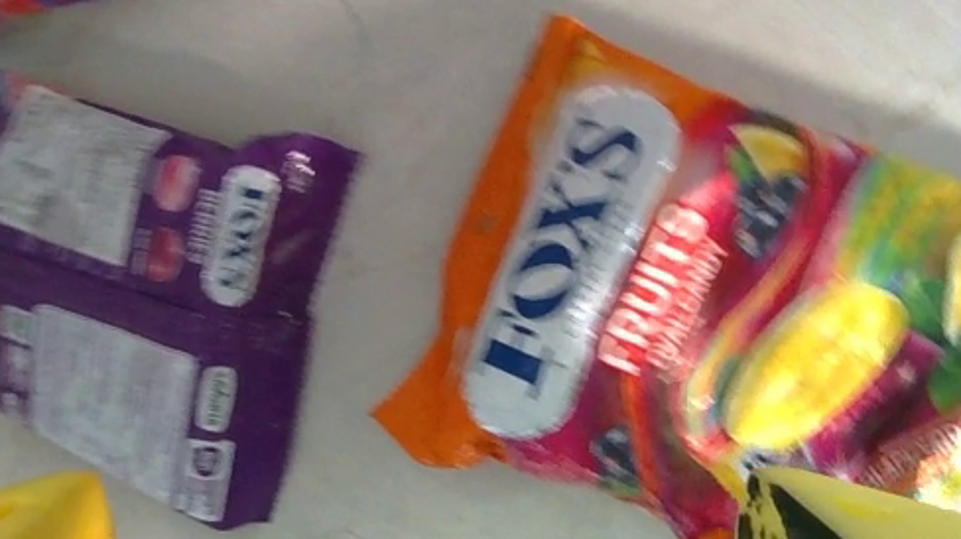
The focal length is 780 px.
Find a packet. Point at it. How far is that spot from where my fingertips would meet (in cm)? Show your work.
Where the fingertips would meet: pixel (422, 510), depth ≈ 9.3 cm
Packet: pixel (705, 290), depth ≈ 19.7 cm
Forward = object depth − fingertip depth = 19.7 − 9.3 = 10.4 cm
Right of the fingertips ≈ 7.4 cm
Down from the fingertips ≈ -1.7 cm
Distance = √(forward² + right² + down²) = √(10.4² + 7.4² + (-1.7)²) = 12.9 cm
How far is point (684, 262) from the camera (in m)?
0.196
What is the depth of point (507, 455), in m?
0.208
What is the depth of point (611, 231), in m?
0.199
